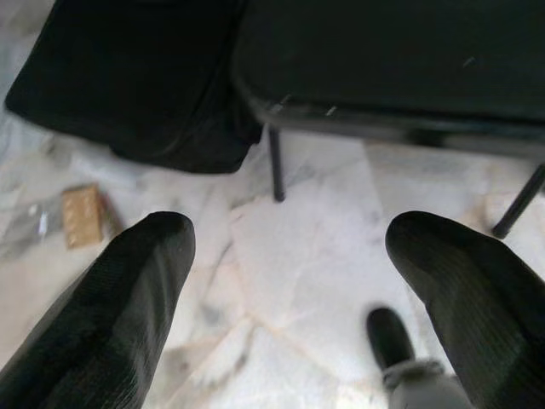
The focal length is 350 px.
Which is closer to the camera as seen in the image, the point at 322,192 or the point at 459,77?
the point at 459,77

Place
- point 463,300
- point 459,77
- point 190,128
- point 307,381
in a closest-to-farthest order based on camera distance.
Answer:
1. point 463,300
2. point 459,77
3. point 190,128
4. point 307,381

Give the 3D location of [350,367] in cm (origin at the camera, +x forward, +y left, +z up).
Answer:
(63.4, -13.6, -29.5)

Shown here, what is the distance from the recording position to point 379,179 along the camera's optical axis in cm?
68.5

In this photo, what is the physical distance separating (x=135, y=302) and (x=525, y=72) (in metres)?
0.316

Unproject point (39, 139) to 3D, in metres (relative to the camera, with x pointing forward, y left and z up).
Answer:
(0.879, 0.612, 0.176)

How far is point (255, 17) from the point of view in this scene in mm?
326

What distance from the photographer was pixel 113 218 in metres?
0.796

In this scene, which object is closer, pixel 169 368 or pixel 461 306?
pixel 461 306

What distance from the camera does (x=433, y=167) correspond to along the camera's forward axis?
0.669 metres

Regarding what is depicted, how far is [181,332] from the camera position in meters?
0.711

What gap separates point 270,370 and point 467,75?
59.6 cm

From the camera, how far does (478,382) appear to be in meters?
0.065

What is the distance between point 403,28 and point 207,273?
580mm

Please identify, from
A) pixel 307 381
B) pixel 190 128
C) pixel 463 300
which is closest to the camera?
pixel 463 300

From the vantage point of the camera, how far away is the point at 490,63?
0.268 metres

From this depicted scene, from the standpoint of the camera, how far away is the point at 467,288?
69 millimetres

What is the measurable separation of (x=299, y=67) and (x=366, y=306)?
0.486m

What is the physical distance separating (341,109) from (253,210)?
0.455 meters

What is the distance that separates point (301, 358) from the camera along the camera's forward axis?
2.147ft

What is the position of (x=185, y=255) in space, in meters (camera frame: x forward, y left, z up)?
(0.093, 0.025, -0.013)

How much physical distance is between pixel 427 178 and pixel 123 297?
0.691m

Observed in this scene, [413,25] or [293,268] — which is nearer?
[413,25]
